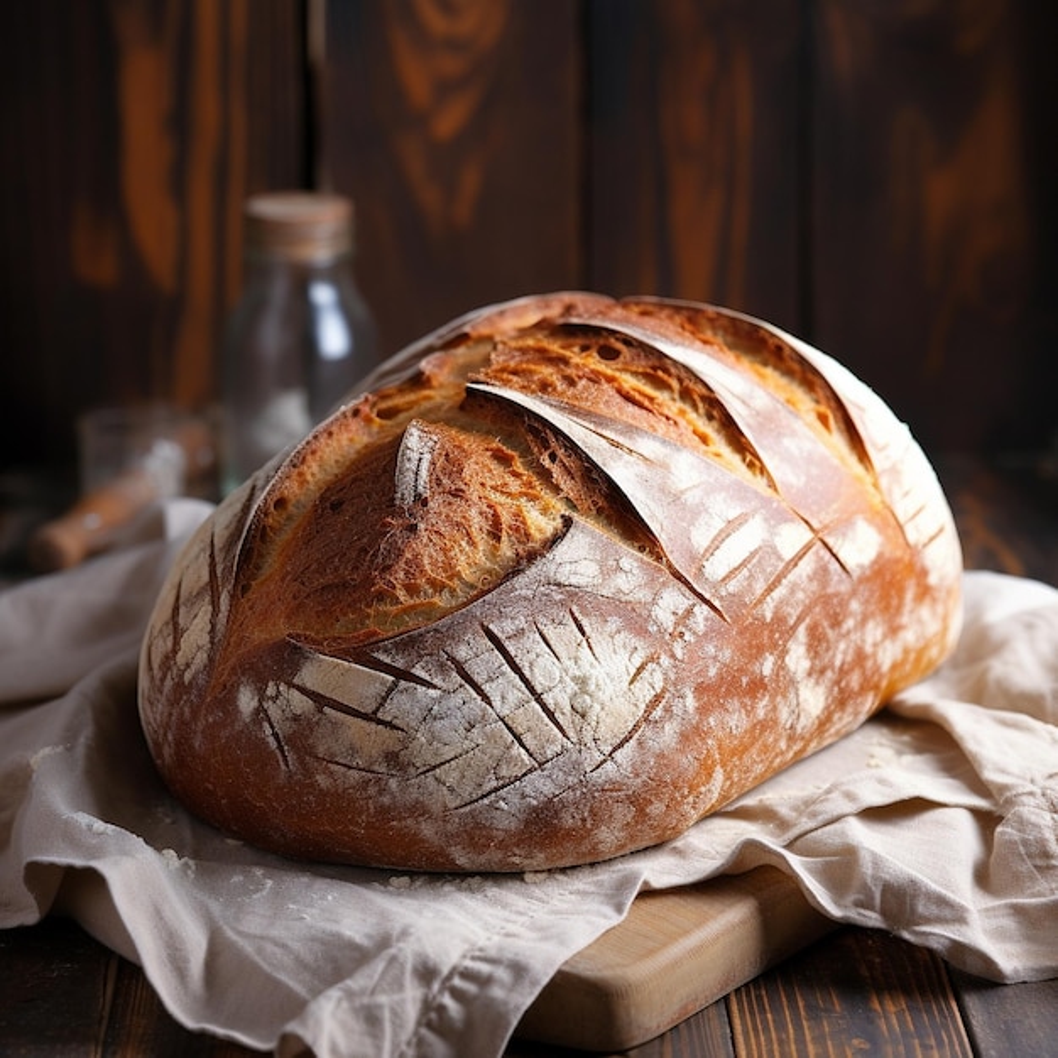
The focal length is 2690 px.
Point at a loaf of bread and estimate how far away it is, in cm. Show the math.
Position in the image: (546, 590)
Edge pixels: (147, 719), (932, 475)
Span in the image = √((932 − 147)² + (719 − 475)²) = 822 px
Real span ≈ 25.1 cm
Depth = focal length × real span / span in the image = 2690 × 25.1 / 822 = 82.1 cm
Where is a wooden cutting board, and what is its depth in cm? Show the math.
Position in the image: (673, 959)
Edge pixels: (518, 1033), (801, 898)
Span in the image = √((801 − 518)² + (1033 − 898)²) = 314 px
Real span ≈ 9.0 cm
Depth = focal length × real span / span in the image = 2690 × 9.0 / 314 = 77.1 cm
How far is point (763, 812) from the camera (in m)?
0.835
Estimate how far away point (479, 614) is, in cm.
79.0
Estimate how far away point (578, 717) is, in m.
0.788
